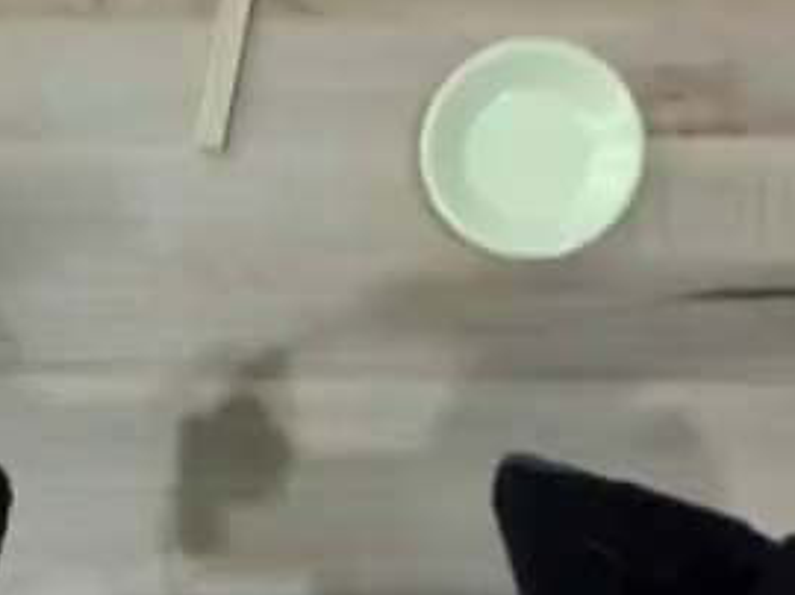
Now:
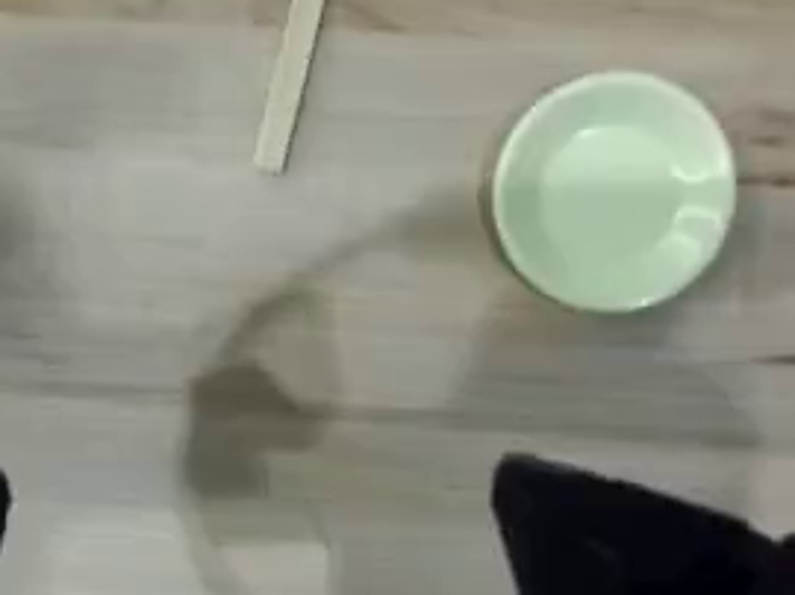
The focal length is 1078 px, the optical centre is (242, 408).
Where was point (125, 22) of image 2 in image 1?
[68, 19]
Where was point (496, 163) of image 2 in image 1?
[421, 130]
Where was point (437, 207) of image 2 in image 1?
[369, 175]
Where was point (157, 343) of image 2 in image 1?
[114, 318]
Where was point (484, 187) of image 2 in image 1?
[412, 153]
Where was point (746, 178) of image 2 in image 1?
[653, 130]
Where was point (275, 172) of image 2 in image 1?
[216, 149]
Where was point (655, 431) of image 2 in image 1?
[588, 372]
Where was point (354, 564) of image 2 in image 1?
[314, 518]
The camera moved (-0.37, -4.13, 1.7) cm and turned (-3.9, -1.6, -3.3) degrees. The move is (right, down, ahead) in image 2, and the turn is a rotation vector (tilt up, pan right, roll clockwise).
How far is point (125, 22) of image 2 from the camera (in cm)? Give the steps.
Match in image 1: (68, 19)
Lens distortion: small
Corrected for the turn = (68, 19) rotated by (3.9, 1.6, 3.3) degrees = (120, -73)
Parallax in y = -73 - 22 = -95 px
Pixels from centre = -73 - 408 = -481 px
Depth = (focal length * move down - pixels from centre * move ahead) / parallax = (1078 * (-4.13) - (-481) * 1.7) / (-95) = (-4452.14 - (-817.7)) / (-95) = -3634.44 / (-95) = 38.3 cm
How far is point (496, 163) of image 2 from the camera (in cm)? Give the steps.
Match in image 1: (421, 130)
Lens distortion: small
Corrected for the turn = (421, 130) rotated by (3.9, 1.6, 3.3) degrees = (474, 61)
Parallax in y = 61 - 163 = -102 px
Pixels from centre = 61 - 408 = -347 px
Depth = (focal length * move down - pixels from centre * move ahead) / parallax = (1078 * (-4.13) - (-347) * 1.7) / (-102) = (-4452.14 - (-589.9)) / (-102) = -3862.24 / (-102) = 37.9 cm
